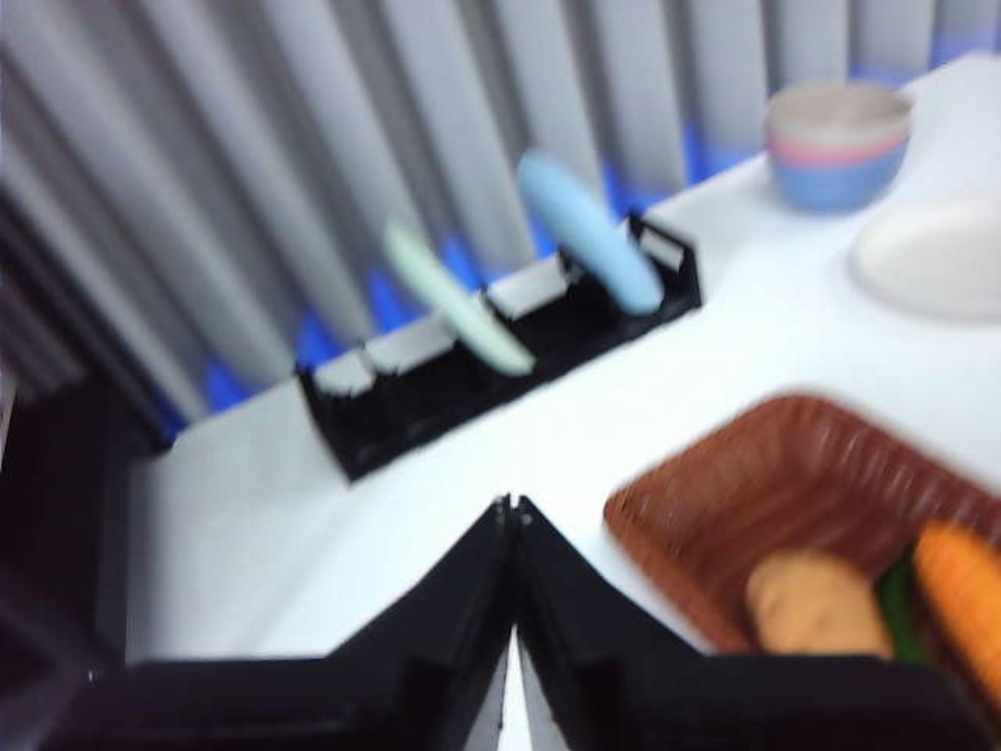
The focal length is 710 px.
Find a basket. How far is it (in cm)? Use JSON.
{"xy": [735, 501], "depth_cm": 52.3}
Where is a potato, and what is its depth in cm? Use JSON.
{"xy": [814, 604], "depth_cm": 39.0}
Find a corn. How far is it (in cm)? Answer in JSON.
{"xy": [968, 595], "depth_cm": 38.6}
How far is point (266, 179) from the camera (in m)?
0.739
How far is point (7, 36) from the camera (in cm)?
60.2
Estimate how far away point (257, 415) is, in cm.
80.4
